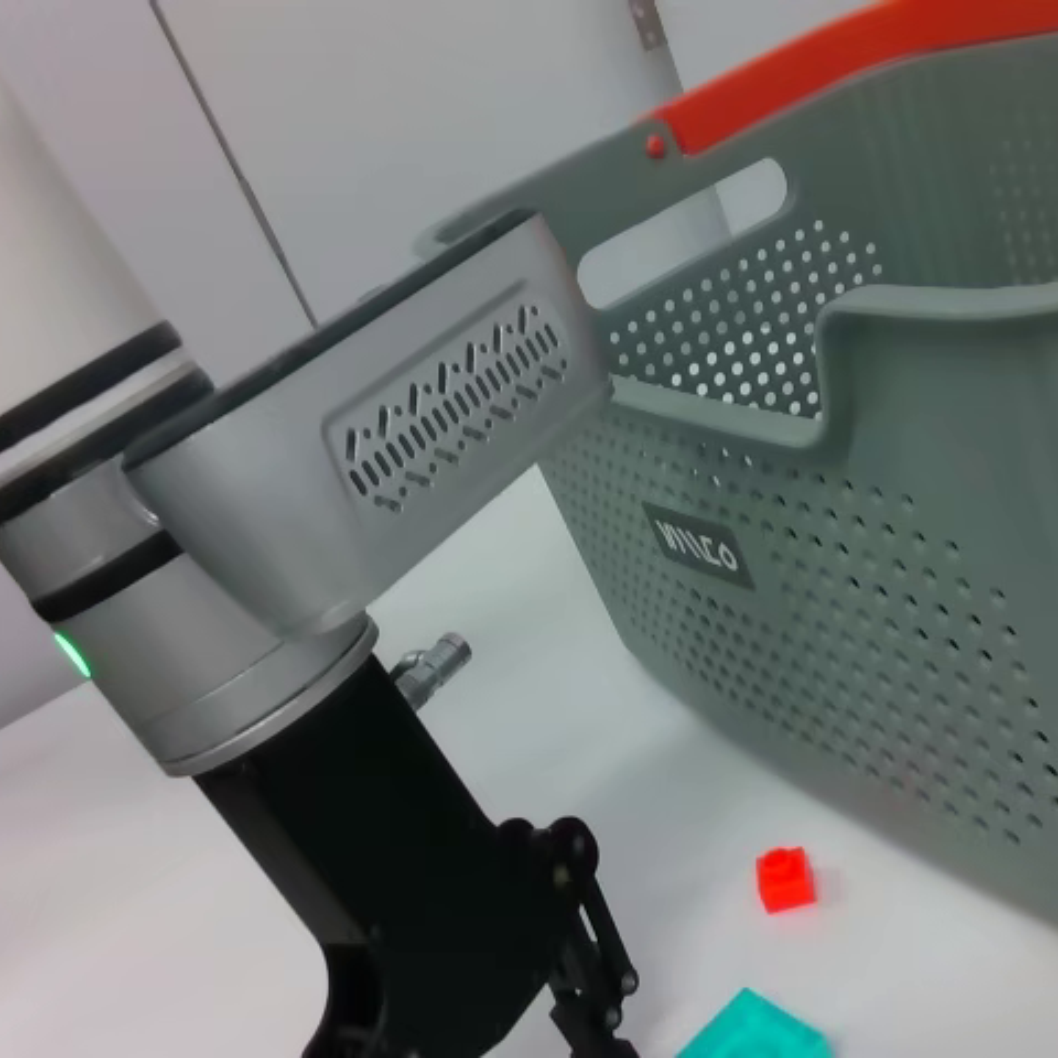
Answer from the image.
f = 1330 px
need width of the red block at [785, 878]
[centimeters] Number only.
1.8
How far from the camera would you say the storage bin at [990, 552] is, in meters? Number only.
0.284
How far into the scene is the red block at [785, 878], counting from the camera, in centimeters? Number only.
40.6
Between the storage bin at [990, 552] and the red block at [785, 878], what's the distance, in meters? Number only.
0.161
